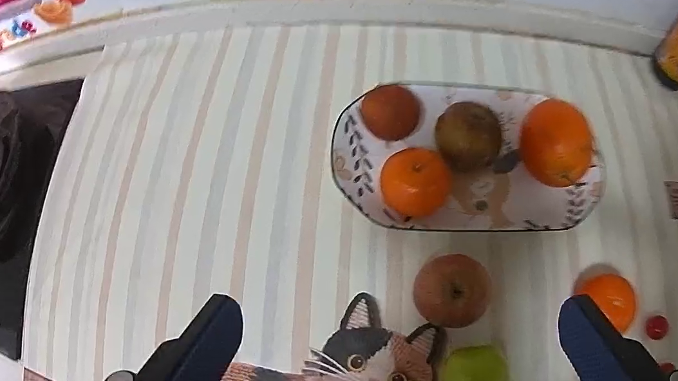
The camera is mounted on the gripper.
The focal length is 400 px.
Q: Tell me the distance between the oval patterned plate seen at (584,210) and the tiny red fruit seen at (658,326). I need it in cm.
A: Estimated: 15.0 centimetres.
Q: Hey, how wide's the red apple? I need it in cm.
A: The red apple: about 6.3 centimetres.
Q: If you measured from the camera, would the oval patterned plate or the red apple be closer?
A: Closer: the red apple
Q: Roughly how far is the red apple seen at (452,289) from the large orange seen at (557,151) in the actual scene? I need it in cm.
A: Somewhere around 15.4 centimetres.
